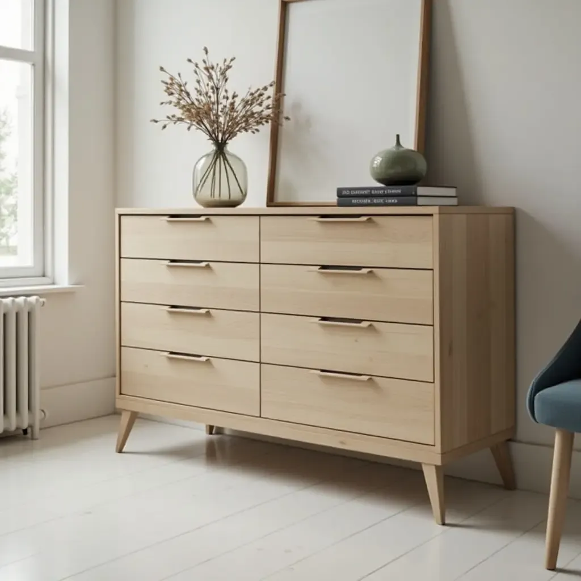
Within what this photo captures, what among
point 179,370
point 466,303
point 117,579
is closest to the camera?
point 117,579

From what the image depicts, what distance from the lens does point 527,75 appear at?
2629 mm

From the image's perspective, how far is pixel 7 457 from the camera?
10.2 feet

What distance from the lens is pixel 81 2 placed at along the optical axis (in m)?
3.57

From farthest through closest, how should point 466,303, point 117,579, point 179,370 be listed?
point 179,370 → point 466,303 → point 117,579

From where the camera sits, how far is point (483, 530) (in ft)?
7.68

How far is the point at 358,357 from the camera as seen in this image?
2518 mm

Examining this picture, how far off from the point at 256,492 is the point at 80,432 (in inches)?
41.6

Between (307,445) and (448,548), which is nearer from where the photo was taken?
(448,548)

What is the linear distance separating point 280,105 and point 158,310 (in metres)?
0.85

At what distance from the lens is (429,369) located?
2.38 meters

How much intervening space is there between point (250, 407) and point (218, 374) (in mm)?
163

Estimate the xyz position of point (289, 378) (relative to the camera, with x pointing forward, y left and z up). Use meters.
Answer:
(2.67, 0.00, -0.26)

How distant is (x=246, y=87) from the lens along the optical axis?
330cm

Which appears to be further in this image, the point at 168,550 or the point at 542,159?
the point at 542,159

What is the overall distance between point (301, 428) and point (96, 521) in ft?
2.13

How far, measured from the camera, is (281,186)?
315cm

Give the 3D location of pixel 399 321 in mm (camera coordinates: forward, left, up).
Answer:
(2432, -298, -86)

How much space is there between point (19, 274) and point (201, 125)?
1005mm

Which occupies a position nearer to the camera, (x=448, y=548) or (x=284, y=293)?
(x=448, y=548)

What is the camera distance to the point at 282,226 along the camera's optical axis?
2652 millimetres

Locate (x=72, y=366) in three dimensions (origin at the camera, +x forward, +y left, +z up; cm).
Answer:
(363, 89, -31)

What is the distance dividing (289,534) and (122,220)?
1.32 metres
